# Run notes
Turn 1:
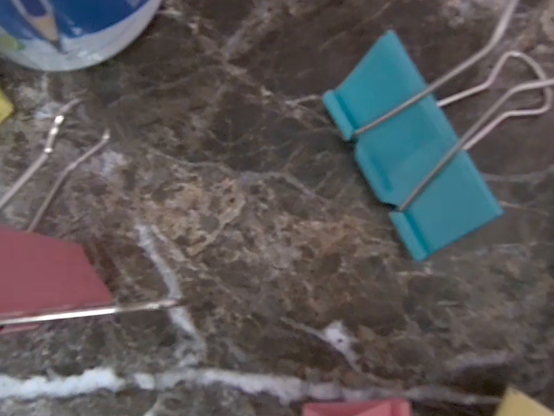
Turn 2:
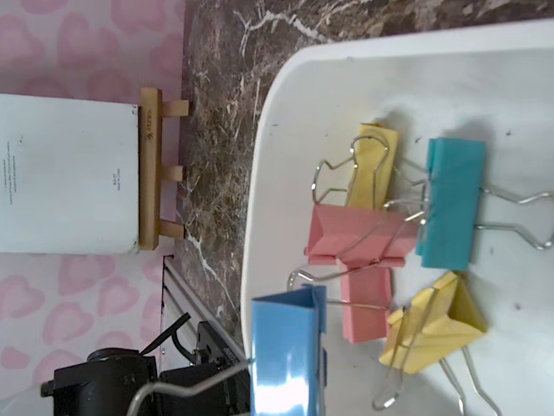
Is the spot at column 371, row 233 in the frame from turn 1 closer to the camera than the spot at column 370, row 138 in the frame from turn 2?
yes
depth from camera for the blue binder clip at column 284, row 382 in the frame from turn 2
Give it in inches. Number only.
4.5
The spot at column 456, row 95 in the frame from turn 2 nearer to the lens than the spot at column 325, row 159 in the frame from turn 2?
yes
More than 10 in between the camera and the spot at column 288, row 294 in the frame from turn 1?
no
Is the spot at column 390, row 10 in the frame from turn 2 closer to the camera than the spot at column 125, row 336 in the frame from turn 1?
no
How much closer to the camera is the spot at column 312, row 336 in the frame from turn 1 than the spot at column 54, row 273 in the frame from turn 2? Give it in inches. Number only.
20.4
